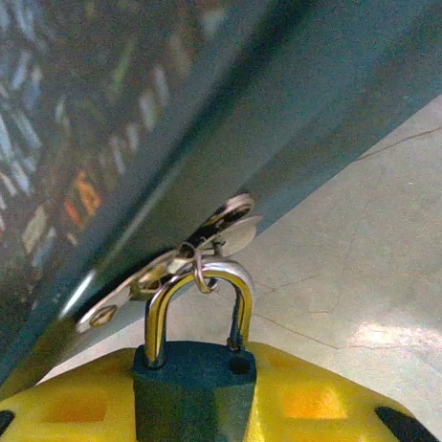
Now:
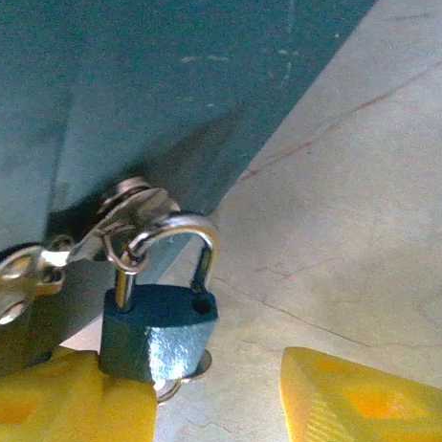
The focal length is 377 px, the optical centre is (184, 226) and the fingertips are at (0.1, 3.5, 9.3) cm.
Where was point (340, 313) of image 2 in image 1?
[315, 321]
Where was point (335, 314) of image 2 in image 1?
[311, 322]
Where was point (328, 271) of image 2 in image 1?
[309, 286]
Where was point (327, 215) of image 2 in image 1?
[313, 242]
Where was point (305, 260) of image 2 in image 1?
[292, 277]
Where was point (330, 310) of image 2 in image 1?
[307, 318]
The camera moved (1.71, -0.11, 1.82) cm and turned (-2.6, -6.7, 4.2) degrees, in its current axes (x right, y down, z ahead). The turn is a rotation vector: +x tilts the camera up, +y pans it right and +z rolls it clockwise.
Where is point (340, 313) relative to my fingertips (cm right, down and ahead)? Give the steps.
In image 1: (315, 321)
Lens distortion: small
With the camera's turn undone = (315, 321) rotated by (2.6, 6.7, -4.2) degrees = (371, 295)
Disparity in x = 371 - 340 = 31 px
Pixels from centre = 371 - 184 = 187 px
Depth = (focal length × move right - pixels from centre × move ahead) / disparity = (377 × 1.71 - 187 × 1.82) / 31 = (644.67 - 340.34) / 31 = 304.33 / 31 = 9.8 cm
Right of the camera = (x - centre x) × depth / focal length = (340 - 184) × 9.8 / 377 = 4.1 cm
Down from the camera = (y - centre y) × depth / focal length = (313 - 226) × 9.8 / 377 = 2.3 cm
Offset = (right, down, depth) - fingertips = (4.1, 2.3, 9.8) - (0.1, 3.5, 9.3) = (4.0, -1.2, 0.5) cm
Between the fingers? maybe
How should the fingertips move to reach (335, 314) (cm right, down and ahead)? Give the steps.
In image 1: (311, 322)
Lens distortion: small
With the camera's turn undone = (311, 322) rotated by (2.6, 6.7, -4.2) degrees = (367, 297)
Disparity in x = 367 - 335 = 32 px
Pixels from centre = 367 - 184 = 183 px
Depth = (focal length × move right - pixels from centre × move ahead) / disparity = (377 × 1.71 - 183 × 1.82) / 32 = (644.67 - 333.06) / 32 = 311.61 / 32 = 9.7 cm
Right of the camera = (x - centre x) × depth / focal length = (335 - 184) × 9.7 / 377 = 3.9 cm
Down from the camera = (y - centre y) × depth / focal length = (314 - 226) × 9.7 / 377 = 2.3 cm
Offset = (right, down, depth) - fingertips = (3.9, 2.3, 9.7) - (0.1, 3.5, 9.3) = (3.8, -1.2, 0.4) cm
Between the fingers? maybe
